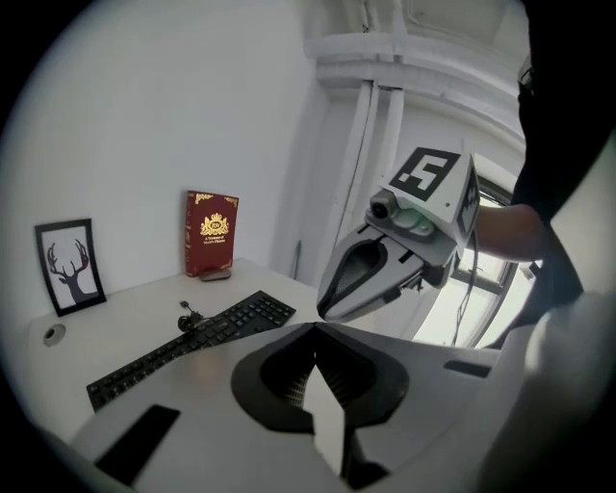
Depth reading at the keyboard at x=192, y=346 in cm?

17.9 centimetres

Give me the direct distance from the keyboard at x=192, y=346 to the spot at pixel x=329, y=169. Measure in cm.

108.4 centimetres

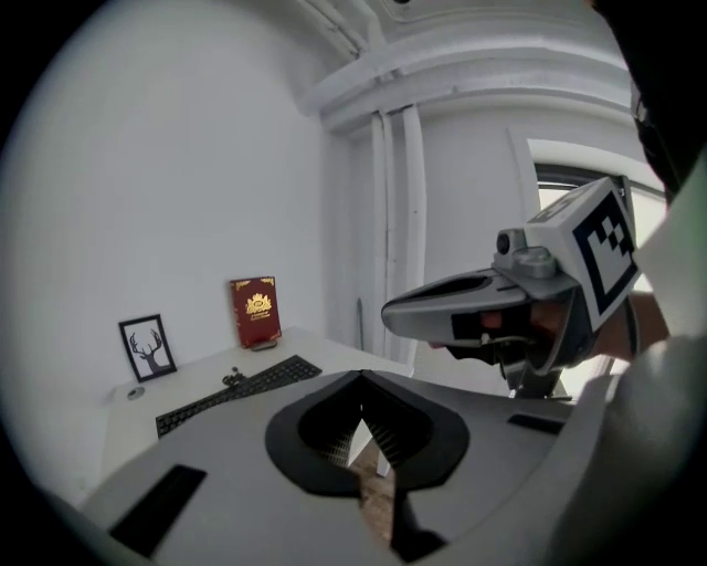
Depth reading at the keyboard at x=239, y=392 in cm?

31.4 centimetres

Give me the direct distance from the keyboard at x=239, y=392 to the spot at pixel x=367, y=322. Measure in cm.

95.4 centimetres

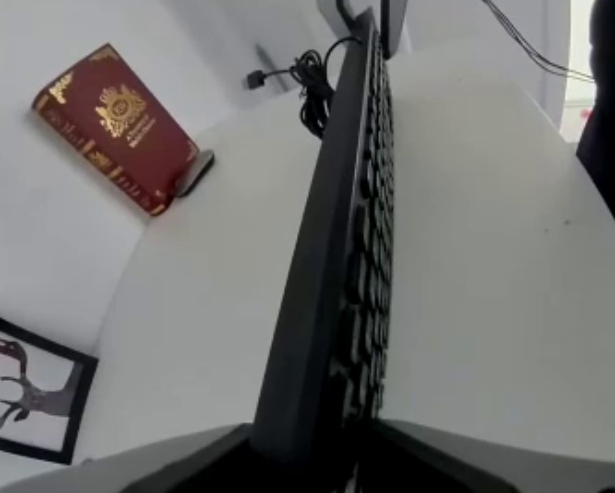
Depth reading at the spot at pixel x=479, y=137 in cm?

24.5 centimetres

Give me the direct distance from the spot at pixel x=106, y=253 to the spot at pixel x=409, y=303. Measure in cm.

43.1 centimetres

